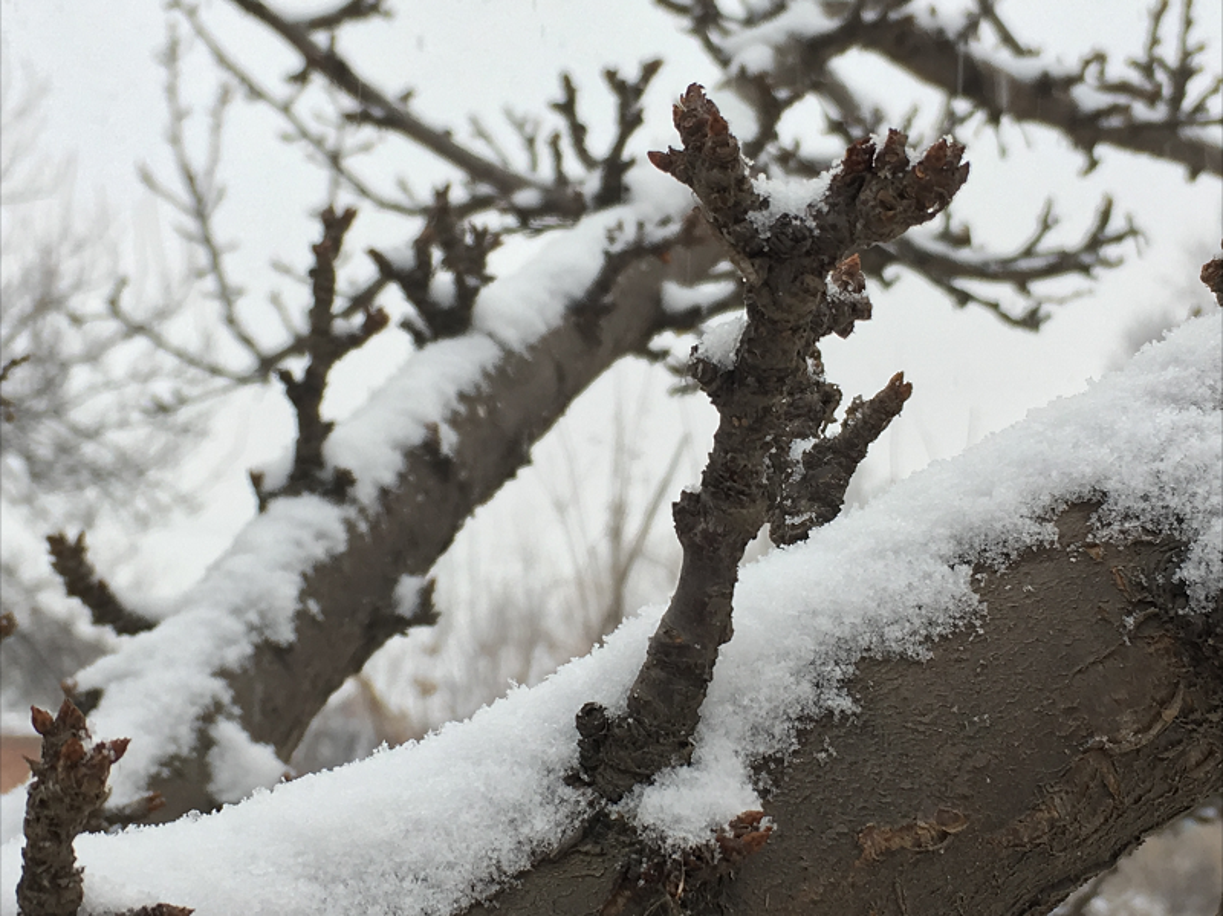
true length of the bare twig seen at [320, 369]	10.1 centimeters
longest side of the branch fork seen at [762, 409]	11.9 centimeters
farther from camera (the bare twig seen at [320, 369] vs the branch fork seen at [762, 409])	the bare twig
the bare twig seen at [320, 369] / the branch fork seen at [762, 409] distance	23.9 centimeters
